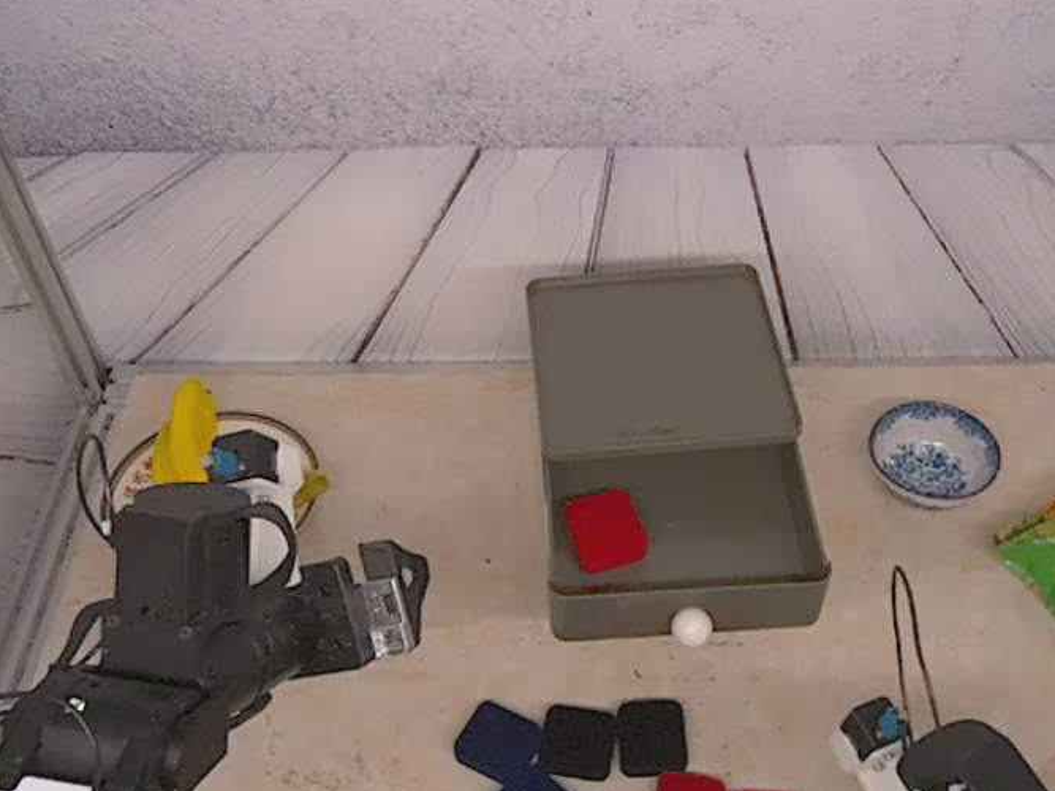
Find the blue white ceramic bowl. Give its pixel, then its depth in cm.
(937, 457), 113.8 cm
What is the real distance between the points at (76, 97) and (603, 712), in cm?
69.4
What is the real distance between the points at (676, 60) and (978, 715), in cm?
60.5
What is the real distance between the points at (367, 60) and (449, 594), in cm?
46.7
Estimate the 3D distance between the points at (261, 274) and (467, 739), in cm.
51.8
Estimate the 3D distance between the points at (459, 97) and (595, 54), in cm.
12.5
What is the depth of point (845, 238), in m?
1.158
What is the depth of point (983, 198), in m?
1.124
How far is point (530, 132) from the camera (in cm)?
107.0
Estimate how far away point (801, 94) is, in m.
1.044
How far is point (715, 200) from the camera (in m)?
1.117
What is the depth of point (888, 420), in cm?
113.3
